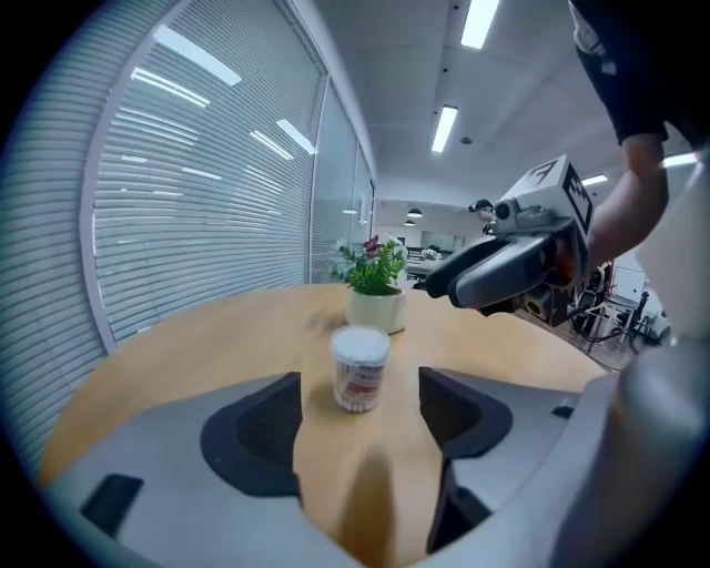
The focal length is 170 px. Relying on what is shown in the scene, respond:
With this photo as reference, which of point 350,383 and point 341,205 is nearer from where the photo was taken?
point 350,383

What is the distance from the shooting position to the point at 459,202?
3502 millimetres

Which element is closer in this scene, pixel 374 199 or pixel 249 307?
pixel 249 307

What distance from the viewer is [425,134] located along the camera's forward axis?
2.65 m

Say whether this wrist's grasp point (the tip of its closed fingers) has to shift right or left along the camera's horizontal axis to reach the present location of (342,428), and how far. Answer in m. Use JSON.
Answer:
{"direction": "left", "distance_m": 0.024}

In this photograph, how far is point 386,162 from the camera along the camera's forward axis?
3496 millimetres

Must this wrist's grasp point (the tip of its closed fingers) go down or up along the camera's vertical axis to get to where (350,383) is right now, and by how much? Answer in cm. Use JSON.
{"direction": "down", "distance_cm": 4.3}

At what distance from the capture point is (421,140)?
112.46 inches

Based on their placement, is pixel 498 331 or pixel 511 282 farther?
pixel 498 331

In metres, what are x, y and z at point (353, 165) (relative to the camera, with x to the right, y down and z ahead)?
(-0.070, -1.561, 1.932)

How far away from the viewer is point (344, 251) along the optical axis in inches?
12.53

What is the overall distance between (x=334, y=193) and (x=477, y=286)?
165.7 cm

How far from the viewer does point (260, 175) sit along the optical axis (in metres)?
0.61

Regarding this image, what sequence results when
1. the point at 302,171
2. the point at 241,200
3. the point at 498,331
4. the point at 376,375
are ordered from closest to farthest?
1. the point at 376,375
2. the point at 498,331
3. the point at 241,200
4. the point at 302,171

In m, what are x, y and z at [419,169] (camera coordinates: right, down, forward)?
(1.469, -2.759, 3.409)

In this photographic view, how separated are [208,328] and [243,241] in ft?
1.56

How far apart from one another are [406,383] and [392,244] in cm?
21.0

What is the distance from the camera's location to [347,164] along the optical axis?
5.635 ft

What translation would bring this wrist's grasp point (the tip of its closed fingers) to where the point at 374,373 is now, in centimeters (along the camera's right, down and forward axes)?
(0.7, 2.9, 3.2)

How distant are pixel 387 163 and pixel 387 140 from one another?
55.6cm

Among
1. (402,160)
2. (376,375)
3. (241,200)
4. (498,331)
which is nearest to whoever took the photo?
(376,375)

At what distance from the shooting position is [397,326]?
1.052 feet

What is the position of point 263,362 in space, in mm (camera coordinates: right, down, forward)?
(-137, 113, 209)

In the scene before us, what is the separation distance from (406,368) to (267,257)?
798 millimetres

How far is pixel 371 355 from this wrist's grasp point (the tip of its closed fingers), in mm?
30

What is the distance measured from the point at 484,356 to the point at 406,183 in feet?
14.36

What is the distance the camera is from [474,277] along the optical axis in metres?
0.10
